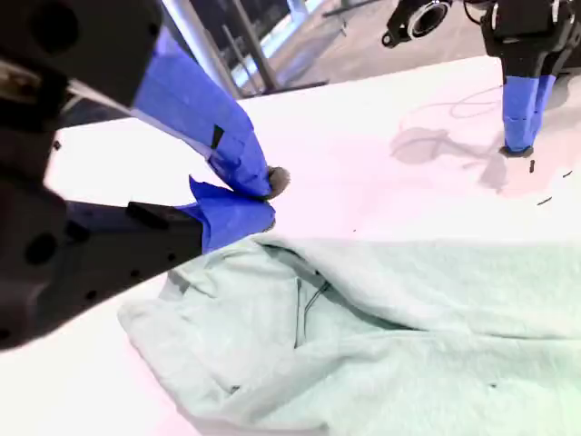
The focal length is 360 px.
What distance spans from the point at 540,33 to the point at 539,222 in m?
0.09

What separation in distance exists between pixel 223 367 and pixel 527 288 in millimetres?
162

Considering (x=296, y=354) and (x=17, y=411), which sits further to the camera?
(x=17, y=411)

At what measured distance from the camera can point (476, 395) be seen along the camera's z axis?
0.467 ft

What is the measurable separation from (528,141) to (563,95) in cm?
5.4

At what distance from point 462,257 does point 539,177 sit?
62 millimetres

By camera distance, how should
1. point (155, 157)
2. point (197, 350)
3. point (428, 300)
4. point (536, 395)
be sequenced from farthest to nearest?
point (155, 157), point (197, 350), point (428, 300), point (536, 395)

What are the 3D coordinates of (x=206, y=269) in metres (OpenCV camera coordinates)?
(-0.064, 0.034, 0.264)

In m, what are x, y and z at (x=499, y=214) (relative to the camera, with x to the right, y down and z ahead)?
(0.108, -0.004, 0.187)

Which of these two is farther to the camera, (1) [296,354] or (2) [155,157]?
(2) [155,157]

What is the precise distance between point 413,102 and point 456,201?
10.9 cm

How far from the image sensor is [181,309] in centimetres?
25.5

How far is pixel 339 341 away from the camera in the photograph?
0.18 m

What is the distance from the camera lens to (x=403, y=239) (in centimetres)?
20.6

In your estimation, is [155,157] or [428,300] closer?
[428,300]

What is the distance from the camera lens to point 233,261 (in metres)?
0.25

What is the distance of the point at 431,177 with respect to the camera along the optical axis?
0.735ft

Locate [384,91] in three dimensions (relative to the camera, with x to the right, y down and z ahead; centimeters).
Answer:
(7.8, -11.3, 30.6)

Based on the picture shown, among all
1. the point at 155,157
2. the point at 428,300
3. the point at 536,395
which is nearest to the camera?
the point at 536,395

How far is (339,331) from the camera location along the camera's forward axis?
0.19m

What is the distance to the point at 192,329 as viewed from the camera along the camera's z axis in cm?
23.8

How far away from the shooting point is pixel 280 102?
0.39 meters

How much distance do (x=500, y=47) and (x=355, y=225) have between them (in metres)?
0.12
